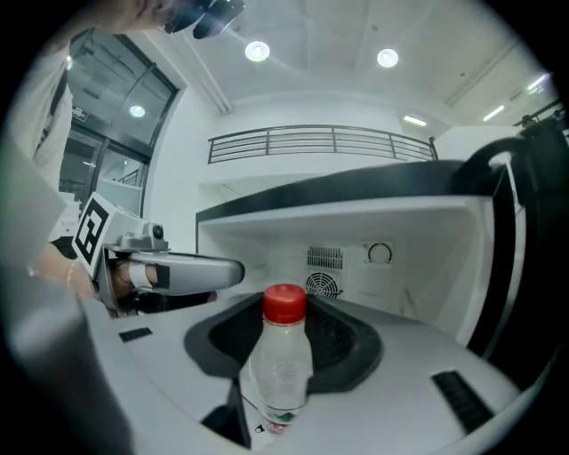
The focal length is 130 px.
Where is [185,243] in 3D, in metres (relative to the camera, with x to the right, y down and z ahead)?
(-2.223, 0.322, 2.515)

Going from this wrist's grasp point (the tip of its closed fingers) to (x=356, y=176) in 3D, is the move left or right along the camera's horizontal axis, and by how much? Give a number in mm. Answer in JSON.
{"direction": "right", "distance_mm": 54}

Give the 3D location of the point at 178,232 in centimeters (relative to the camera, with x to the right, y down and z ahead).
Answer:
(-224.0, 6.4, 231.9)

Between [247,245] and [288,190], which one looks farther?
[247,245]

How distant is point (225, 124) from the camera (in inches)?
120.17

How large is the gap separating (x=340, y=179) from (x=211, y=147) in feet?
13.612

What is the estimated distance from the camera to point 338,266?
0.935 ft

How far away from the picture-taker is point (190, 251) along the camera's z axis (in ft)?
8.751

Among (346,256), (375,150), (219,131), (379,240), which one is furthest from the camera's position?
(219,131)

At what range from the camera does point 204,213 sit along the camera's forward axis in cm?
23.0

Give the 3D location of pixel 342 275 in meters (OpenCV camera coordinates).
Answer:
(0.124, 0.102, 0.277)

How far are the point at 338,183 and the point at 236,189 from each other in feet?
16.062

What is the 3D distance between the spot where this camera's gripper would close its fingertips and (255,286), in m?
0.295

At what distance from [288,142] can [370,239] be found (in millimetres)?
3288

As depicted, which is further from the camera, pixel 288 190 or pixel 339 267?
pixel 339 267

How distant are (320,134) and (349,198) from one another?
355.1 centimetres

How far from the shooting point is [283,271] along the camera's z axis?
0.378m

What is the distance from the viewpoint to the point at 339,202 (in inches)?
3.36

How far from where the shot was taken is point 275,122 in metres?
2.887

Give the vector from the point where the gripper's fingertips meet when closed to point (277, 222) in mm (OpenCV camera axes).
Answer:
(-3, -60, 38)

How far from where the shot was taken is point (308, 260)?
331 mm

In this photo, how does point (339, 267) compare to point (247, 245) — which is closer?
point (339, 267)

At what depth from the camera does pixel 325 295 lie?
0.286 metres

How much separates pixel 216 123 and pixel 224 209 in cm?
472.6

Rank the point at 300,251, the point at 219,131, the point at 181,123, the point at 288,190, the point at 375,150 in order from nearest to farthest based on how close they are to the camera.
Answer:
the point at 288,190
the point at 300,251
the point at 181,123
the point at 375,150
the point at 219,131

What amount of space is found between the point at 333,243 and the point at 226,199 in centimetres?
456.9

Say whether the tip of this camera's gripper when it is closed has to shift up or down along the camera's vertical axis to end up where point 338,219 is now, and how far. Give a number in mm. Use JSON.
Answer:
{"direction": "up", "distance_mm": 61}
